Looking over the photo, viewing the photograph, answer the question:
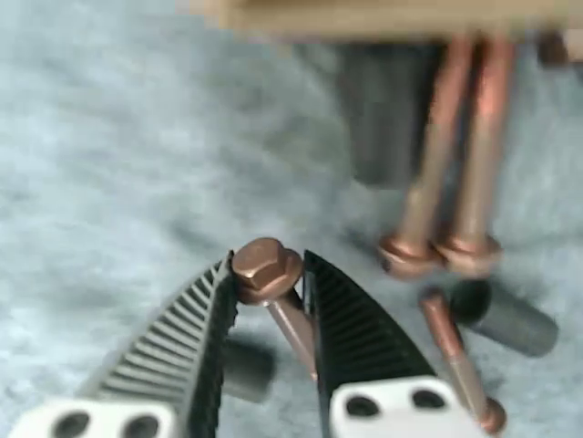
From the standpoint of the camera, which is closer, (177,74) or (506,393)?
(177,74)

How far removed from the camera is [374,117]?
11.0cm

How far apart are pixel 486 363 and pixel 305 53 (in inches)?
5.23

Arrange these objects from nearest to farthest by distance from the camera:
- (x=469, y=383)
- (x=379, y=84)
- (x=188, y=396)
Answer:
(x=188, y=396) < (x=379, y=84) < (x=469, y=383)

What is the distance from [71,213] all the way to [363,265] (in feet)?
0.306

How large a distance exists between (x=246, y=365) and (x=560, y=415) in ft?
0.450

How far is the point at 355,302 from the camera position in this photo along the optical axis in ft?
0.335

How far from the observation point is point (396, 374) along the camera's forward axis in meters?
0.082

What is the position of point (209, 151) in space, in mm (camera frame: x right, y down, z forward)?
(-23, -20, 117)

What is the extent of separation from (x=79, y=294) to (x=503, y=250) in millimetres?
142

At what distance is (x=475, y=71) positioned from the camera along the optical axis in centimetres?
11.2

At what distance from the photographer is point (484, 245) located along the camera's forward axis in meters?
0.129

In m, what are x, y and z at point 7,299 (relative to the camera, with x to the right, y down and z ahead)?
(-0.099, 0.027, 0.144)

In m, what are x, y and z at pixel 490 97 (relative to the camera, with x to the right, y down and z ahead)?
(0.053, -0.033, 0.110)

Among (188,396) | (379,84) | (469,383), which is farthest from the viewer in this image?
(469,383)

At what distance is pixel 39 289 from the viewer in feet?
0.463

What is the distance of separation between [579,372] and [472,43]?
0.444 feet

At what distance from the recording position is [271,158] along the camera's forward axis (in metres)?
0.118

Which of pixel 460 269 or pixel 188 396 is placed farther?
pixel 460 269

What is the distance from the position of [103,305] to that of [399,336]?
10.4cm

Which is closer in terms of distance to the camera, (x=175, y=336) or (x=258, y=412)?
(x=175, y=336)

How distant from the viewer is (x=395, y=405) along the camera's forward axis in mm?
73

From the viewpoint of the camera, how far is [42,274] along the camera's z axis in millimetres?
138
